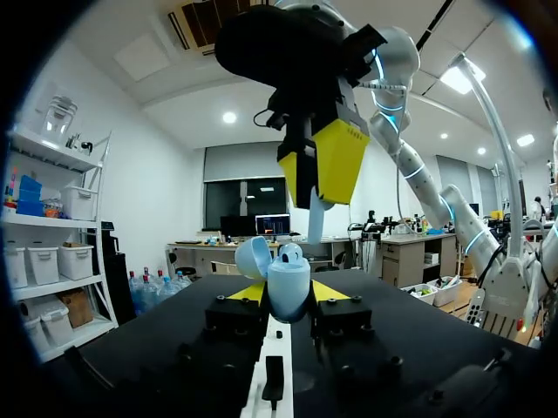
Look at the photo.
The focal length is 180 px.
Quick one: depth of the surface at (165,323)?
It's about 0.27 m away.
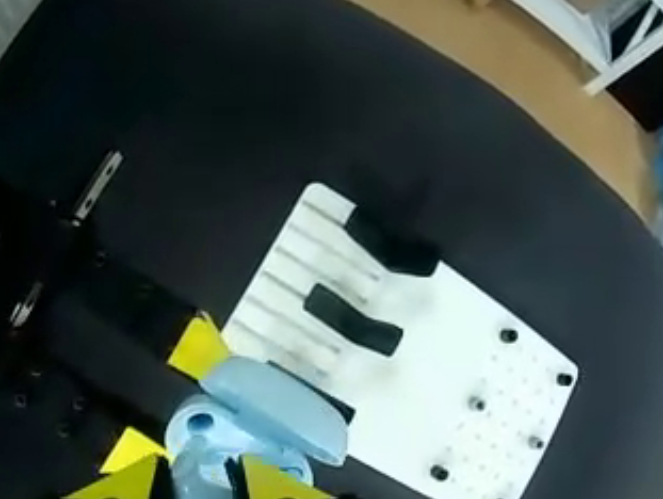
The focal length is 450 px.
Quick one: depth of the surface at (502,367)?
It's about 0.35 m away.
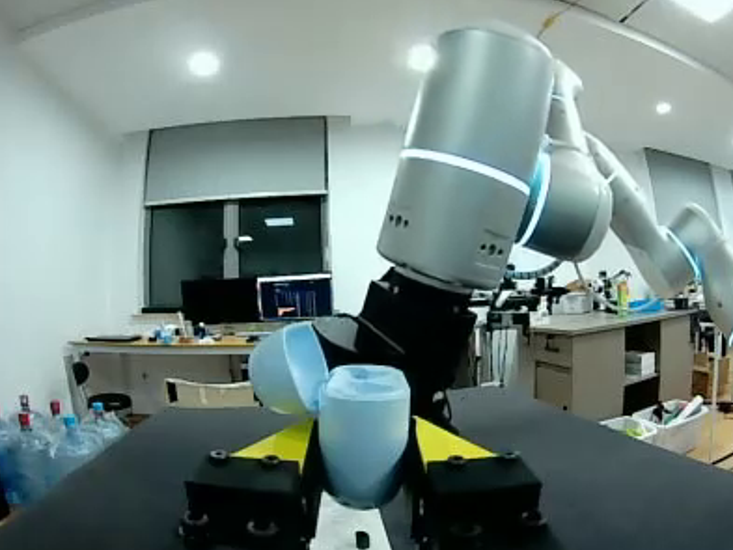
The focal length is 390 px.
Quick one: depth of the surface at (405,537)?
It's about 0.26 m away.
